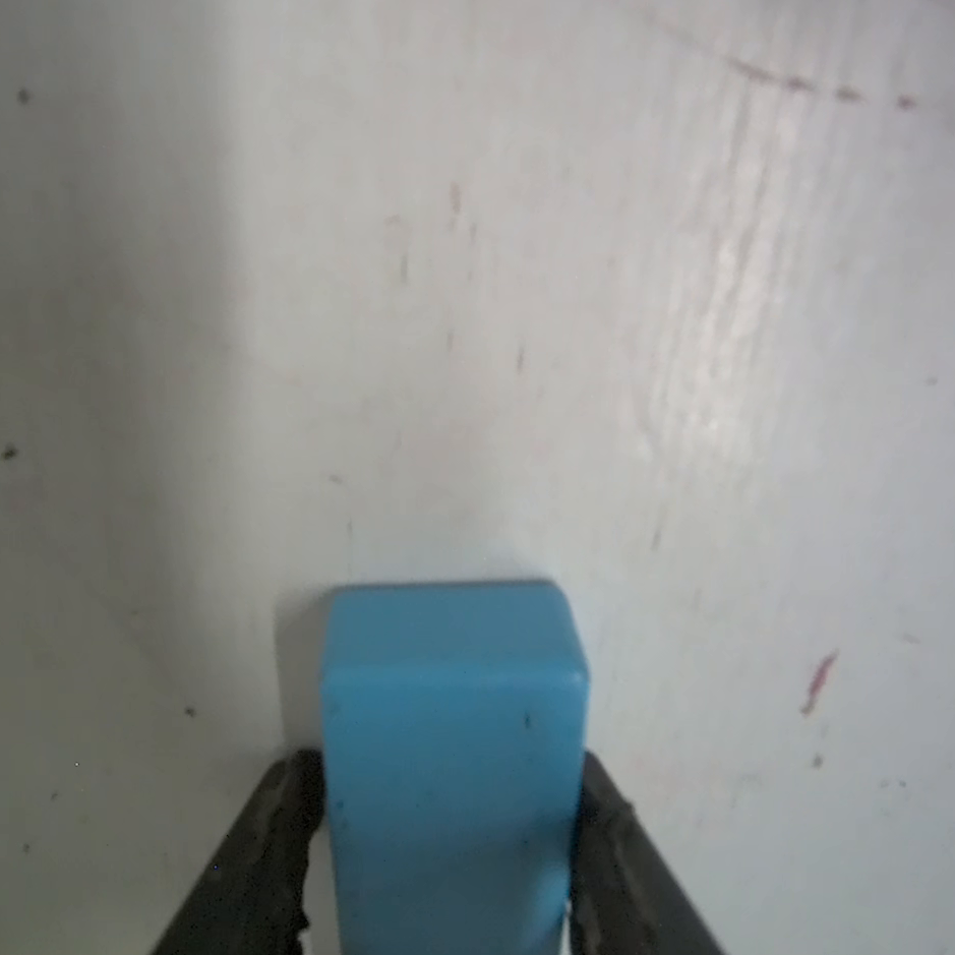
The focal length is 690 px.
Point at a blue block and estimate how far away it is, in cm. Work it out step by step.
Pixel: (452, 673)
Edges: (327, 800), (578, 800)
Size in the image = 578 - 327 = 251 px
True size ≈ 2.8 cm
Depth = focal length × true size / size in the image = 690 × 2.8 / 251 = 7.7 cm
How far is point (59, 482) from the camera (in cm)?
7.7
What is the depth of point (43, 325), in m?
0.071
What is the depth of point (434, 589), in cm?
8.2
